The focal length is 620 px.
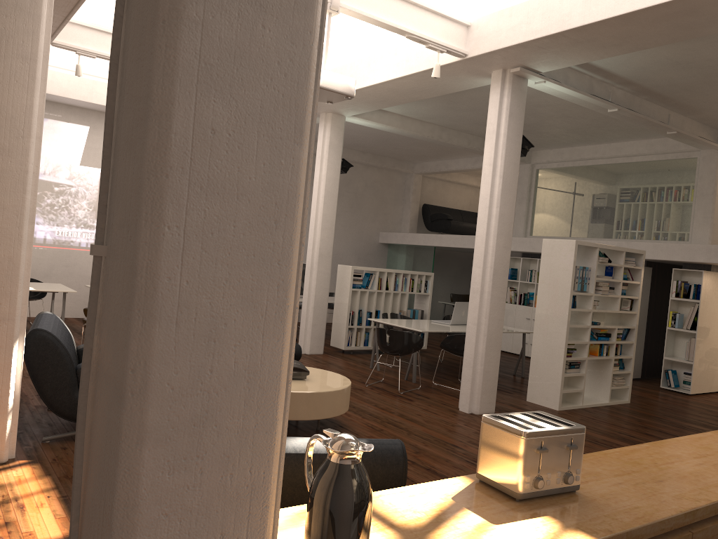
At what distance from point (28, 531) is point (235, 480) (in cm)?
366

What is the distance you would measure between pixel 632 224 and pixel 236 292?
14349mm

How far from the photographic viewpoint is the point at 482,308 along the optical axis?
9025mm

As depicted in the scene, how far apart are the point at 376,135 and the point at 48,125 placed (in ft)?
25.9

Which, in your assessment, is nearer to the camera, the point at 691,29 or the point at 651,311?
the point at 691,29

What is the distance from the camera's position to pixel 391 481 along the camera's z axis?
10.8 feet

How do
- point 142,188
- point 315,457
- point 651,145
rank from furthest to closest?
point 651,145
point 315,457
point 142,188

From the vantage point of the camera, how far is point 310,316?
42.2 feet

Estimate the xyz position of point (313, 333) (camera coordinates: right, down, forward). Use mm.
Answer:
(-938, 1316, 12899)

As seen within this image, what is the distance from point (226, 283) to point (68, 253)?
14865 millimetres

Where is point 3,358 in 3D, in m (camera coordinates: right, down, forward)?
(-3.10, 0.77, 5.42)

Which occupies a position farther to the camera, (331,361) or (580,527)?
(331,361)

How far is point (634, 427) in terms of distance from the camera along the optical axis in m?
9.15

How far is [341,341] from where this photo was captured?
1335cm

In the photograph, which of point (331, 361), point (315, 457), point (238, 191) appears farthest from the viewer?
point (331, 361)

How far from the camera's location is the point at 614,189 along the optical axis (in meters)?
14.6

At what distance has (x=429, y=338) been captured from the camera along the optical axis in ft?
57.9

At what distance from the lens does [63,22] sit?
8729 mm

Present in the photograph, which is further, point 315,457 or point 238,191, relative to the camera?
point 315,457

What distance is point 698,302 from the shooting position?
12.3 m

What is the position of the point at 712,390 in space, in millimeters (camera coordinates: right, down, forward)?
(7283, 2490, 12802)

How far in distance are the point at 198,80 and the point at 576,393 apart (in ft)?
32.9

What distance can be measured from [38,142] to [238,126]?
4.91m
